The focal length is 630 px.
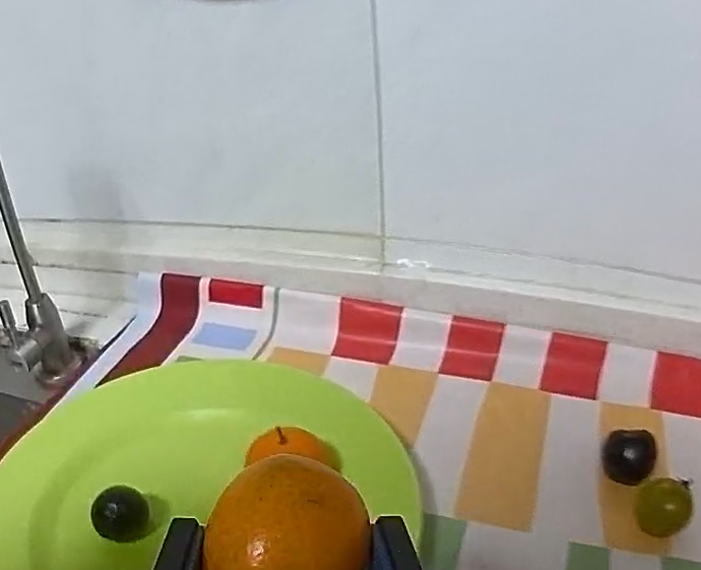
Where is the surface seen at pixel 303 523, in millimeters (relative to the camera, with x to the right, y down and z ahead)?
(-7, 39, 98)

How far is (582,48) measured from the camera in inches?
12.25

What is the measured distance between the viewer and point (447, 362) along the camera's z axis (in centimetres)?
38.8

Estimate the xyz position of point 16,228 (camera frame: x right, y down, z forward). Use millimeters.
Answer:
(-214, -42, 365)

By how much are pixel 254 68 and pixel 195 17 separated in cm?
5.2

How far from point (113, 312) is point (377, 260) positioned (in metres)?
0.21

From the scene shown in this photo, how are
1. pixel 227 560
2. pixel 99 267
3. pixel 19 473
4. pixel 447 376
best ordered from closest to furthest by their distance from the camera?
pixel 227 560 < pixel 19 473 < pixel 447 376 < pixel 99 267

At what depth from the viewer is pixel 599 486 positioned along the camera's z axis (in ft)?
0.97

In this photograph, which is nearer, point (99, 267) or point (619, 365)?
point (619, 365)

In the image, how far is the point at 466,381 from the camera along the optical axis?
373mm

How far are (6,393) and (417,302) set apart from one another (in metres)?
0.30

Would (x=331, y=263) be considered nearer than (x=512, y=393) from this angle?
No

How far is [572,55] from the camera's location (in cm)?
31.5

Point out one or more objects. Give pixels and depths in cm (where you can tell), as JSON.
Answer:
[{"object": "dark round fruit", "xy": [119, 512], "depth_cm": 25.8}, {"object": "striped cloth", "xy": [581, 401], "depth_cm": 35.3}, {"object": "dark plum-like fruit", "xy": [628, 454], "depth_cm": 28.7}, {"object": "small orange", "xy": [290, 446]}]

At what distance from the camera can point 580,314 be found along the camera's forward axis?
374mm

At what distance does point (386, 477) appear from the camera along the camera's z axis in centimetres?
28.5

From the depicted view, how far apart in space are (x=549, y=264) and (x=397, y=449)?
0.16m

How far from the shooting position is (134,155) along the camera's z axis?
428 mm
